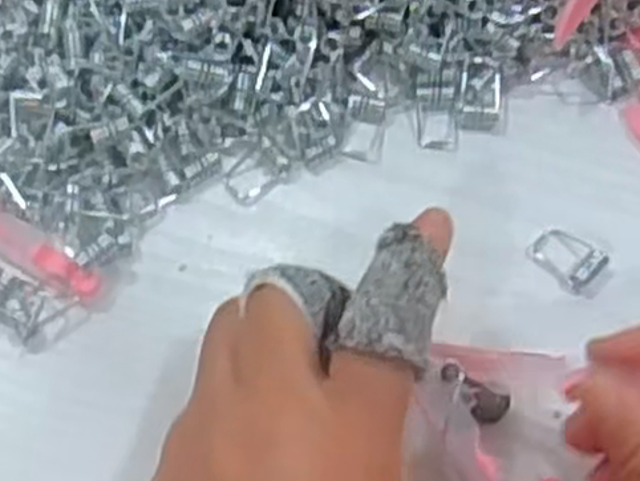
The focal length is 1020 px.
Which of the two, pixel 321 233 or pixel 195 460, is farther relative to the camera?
pixel 321 233

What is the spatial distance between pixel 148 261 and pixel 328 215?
0.062 metres

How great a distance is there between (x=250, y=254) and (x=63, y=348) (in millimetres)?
67

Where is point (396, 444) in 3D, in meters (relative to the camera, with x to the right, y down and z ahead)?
(0.019, 0.051, 0.259)

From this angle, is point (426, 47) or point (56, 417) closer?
point (56, 417)

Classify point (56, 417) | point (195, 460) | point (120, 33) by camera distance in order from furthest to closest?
1. point (120, 33)
2. point (56, 417)
3. point (195, 460)

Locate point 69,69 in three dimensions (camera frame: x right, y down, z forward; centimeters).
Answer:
(-8.5, -5.8, 34.3)

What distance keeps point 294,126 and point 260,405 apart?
0.120 m

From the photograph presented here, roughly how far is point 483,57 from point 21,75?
162 millimetres

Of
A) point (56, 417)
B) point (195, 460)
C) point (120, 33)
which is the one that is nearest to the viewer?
point (195, 460)

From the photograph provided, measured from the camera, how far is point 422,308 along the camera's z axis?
0.266 metres

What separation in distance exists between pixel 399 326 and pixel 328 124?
11.3 centimetres

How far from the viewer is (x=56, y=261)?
0.331 meters

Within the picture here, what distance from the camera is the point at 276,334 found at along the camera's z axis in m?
0.275

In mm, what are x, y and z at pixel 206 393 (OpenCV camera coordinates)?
(-31, 42, 279)

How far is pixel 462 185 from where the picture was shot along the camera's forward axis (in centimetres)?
35.2

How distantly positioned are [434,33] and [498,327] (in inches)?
4.21

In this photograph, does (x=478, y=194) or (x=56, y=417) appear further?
(x=478, y=194)

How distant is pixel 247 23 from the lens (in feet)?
1.149

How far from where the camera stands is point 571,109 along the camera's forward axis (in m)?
0.364

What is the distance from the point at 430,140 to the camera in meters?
0.357

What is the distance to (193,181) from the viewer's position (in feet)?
1.137

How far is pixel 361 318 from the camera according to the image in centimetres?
26.3
